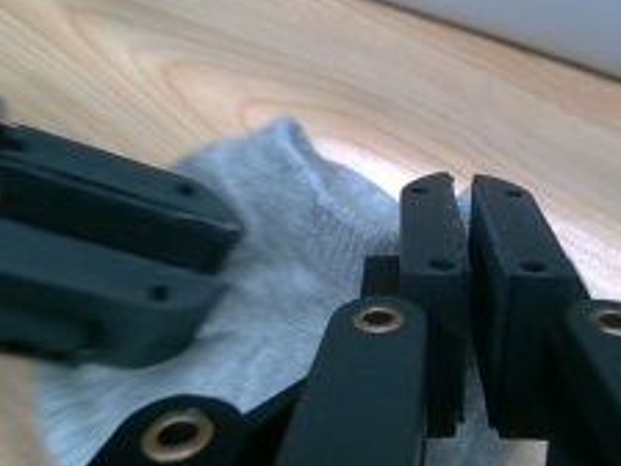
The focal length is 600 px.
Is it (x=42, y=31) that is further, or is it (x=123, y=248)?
(x=42, y=31)

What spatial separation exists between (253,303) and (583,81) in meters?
0.11

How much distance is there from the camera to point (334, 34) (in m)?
0.17

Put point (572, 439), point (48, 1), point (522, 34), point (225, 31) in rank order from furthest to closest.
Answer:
point (48, 1), point (225, 31), point (522, 34), point (572, 439)

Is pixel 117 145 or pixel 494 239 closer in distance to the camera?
pixel 494 239

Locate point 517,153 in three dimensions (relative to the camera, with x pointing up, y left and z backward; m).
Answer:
(0.020, -0.051, -0.143)

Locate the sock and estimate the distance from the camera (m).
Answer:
(281, 212), 0.109 m

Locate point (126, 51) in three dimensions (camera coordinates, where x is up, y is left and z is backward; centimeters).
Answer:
(5.4, 5.3, -18.5)

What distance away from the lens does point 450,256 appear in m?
0.08

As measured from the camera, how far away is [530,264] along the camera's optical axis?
7.4cm

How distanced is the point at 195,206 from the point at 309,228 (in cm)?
2.0

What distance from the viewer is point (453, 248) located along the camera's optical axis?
8.0 centimetres

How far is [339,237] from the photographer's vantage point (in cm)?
10.5

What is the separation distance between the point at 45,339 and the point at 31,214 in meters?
0.02

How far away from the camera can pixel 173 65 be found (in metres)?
0.18

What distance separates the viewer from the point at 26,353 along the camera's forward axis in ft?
0.32

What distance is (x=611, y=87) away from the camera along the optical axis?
0.15 metres

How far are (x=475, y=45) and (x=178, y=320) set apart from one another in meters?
0.12
